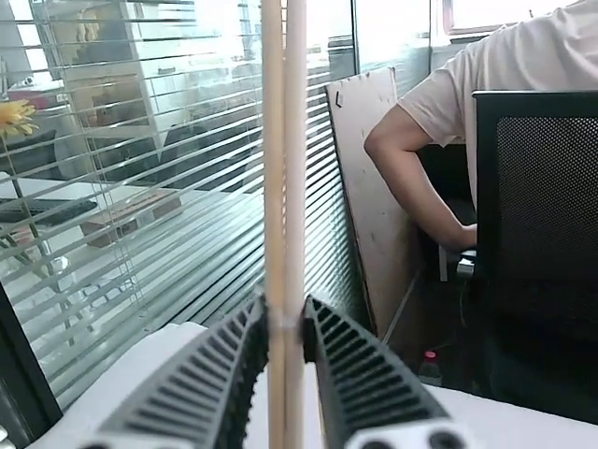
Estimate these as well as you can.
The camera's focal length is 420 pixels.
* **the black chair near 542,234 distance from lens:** 659 mm
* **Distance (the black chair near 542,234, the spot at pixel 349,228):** 502 mm
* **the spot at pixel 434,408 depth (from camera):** 85 mm
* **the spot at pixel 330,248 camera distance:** 1016 mm
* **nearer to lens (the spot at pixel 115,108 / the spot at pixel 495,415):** the spot at pixel 495,415
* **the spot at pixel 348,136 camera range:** 1060 mm
